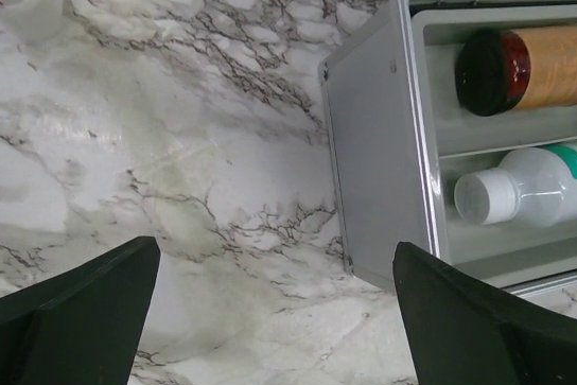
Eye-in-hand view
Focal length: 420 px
Left or right: where is the white bottle seen at <548, 185> relative to the jaws? Answer in a sentence. For alignment with the white bottle seen at <548, 185>, the direction of travel is right.
How far forward of the tool tip is the white bottle seen at <548, 185>, along the tool axis, in cm? Answer in a sentence. The forward distance from the fingertips along the gripper's axis to the white bottle seen at <548, 185> is 6.0 cm.
